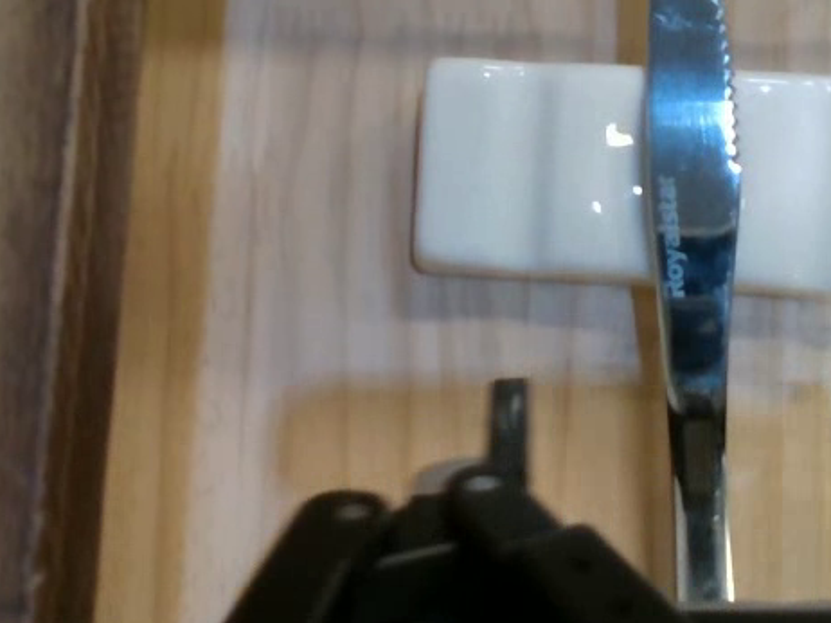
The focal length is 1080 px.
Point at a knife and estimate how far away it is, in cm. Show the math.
Position in the image: (693, 159)
Endpoints: (648, 206), (738, 205)
Size in the image = sqrt((738 - 648)^2 + (206 - 205)^2) = 90 px
Actual size: about 1.7 cm
Distance = focal length * actual size / size in the image = 1080 * 1.7 / 90 = 20.4 cm
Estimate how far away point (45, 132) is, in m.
0.137
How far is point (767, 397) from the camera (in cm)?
23.1
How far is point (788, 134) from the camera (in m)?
0.217
